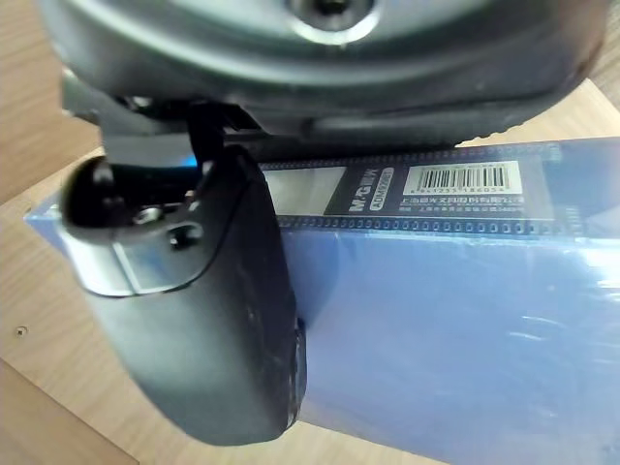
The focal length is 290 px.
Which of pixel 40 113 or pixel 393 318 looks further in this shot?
pixel 40 113

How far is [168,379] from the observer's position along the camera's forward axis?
63 millimetres

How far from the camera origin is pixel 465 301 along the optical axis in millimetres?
80

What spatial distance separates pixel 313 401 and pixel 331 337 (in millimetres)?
68

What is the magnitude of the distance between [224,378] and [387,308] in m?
0.051

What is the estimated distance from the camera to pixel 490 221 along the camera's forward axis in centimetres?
7.0

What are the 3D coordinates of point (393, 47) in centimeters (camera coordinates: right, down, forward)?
(1.1, -2.6, 4.1)

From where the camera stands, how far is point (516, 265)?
0.069 metres

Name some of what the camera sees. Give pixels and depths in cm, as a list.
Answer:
- barcode label [463, 176]: 8.5 cm

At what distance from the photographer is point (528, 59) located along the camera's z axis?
4.5 centimetres

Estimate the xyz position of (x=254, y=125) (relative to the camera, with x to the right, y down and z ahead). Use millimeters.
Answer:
(-15, -26, 69)

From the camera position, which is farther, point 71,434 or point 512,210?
point 71,434

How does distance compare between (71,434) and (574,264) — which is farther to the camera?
(71,434)

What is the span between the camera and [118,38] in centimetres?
4.1

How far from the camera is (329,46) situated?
4.1cm

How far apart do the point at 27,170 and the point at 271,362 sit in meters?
0.412

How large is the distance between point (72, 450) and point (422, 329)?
0.351 m

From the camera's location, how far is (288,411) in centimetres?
8.3
